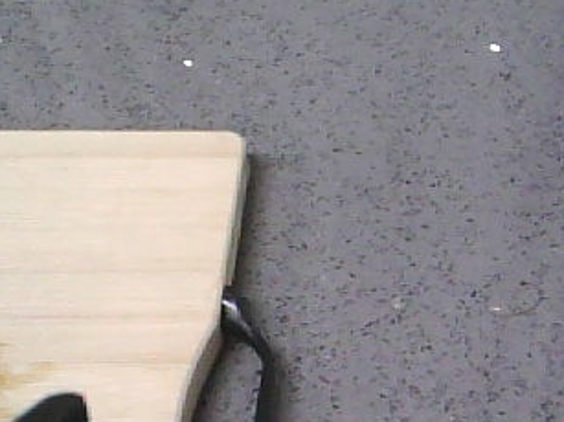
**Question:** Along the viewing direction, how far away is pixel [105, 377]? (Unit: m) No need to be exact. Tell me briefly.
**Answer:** Estimated at 0.31 m.

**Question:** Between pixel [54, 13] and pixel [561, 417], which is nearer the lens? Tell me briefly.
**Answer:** Looks like pixel [561, 417].

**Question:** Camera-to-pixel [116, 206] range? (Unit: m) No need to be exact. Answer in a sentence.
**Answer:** The camera is 0.37 m from pixel [116, 206].

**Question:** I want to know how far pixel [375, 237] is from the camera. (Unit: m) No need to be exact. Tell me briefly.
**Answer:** Somewhere near 0.37 m.

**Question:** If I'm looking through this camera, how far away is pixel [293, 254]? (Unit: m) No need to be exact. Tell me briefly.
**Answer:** Approximately 0.37 m.

